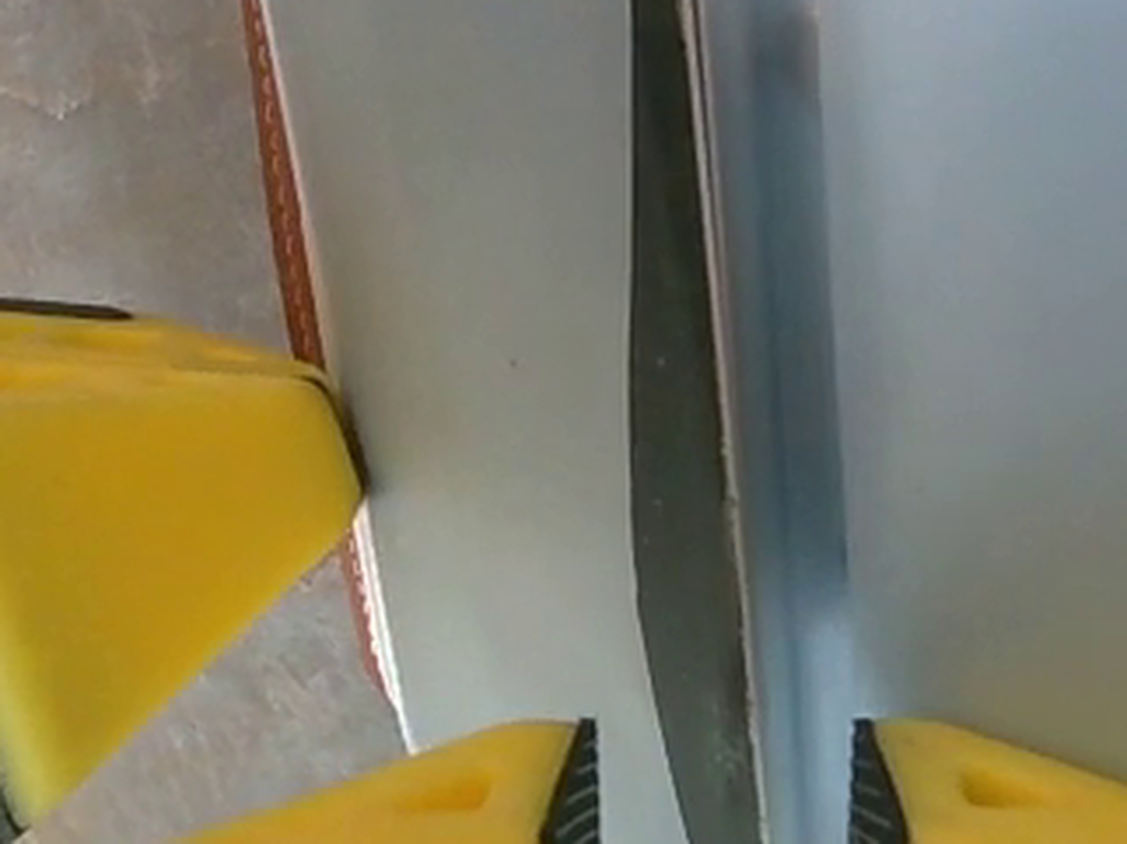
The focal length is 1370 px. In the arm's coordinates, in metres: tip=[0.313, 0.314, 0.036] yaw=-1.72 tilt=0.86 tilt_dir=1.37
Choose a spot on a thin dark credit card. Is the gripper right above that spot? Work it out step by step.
Thin dark credit card: at (680, 488)
Spot straight below the gripper: (756, 761)
Offset right in the picture: about -0.007 m
Offset up in the picture: about 0.019 m
Picture right, in the arm's axes = (cos(yaw), sin(yaw)) = (cos(-1.72), sin(-1.72)) = (-0.149, -0.989)
Picture up, in the arm's axes = (-sin(yaw), cos(yaw)) = (0.989, -0.149)
Move = offset right * picture right + offset up * picture up = -0.007 * (-0.149, -0.989) + 0.019 * (0.989, -0.149) = (0.020, 0.004) m
New position = tip + move = (0.313, 0.314) + (0.020, 0.004) = (0.333, 0.318) m
Length of the move = sqrt(0.020^2 + 0.004^2) = 0.02040 m
Lined up (within 0.02 m)? 0.02040 >= 0.02, so no
